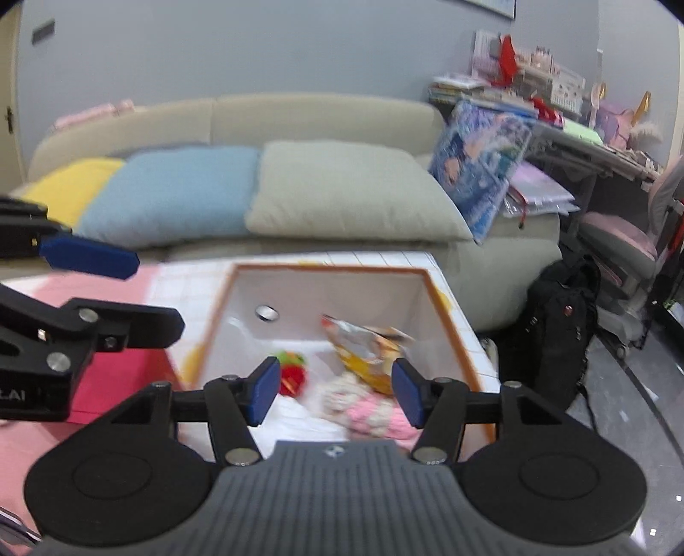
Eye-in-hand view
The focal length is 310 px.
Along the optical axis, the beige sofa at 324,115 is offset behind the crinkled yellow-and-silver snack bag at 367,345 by 80 centimetres.
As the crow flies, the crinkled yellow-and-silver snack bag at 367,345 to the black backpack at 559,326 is 58 centimetres.
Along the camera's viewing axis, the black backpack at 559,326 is 61 centimetres out.
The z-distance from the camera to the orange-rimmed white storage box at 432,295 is 31 centimetres.
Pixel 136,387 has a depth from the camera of 19 centimetres.
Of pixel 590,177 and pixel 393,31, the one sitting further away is pixel 590,177.
